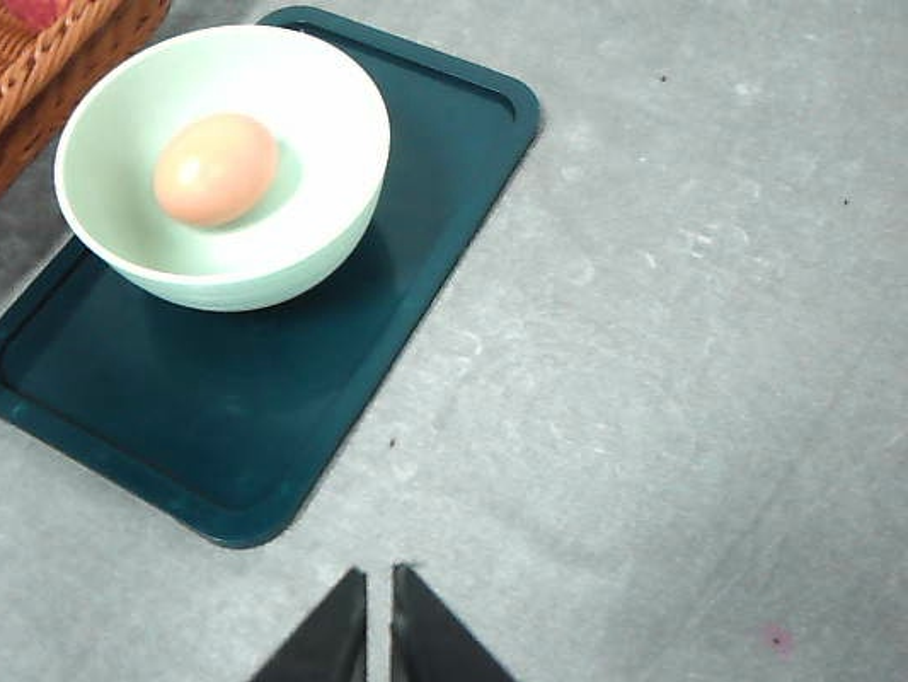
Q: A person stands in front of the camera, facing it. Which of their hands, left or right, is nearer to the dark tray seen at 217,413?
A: Right
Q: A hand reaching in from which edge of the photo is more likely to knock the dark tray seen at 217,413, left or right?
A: Left
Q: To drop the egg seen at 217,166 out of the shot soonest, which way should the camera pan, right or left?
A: Right
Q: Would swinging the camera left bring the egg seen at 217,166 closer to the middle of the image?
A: Yes
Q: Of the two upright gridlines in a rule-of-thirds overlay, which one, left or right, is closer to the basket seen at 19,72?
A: Left
